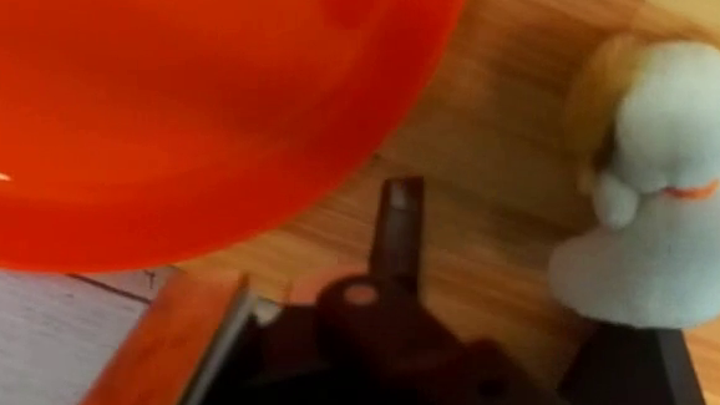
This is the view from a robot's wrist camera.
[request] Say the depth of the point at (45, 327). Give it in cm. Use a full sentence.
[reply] The point at (45, 327) sits 21.5 cm from the camera.
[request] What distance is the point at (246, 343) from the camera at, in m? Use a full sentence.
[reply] The point at (246, 343) sits 0.115 m from the camera.
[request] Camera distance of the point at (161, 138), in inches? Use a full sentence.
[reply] The point at (161, 138) sits 8.4 in from the camera.
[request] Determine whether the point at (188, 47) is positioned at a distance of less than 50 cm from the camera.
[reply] Yes
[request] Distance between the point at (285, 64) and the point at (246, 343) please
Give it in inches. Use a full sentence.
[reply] As the crow flies, the point at (285, 64) to the point at (246, 343) is 4.1 in.
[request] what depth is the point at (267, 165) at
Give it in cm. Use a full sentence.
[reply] In camera coordinates, the point at (267, 165) has a depth of 20.9 cm.
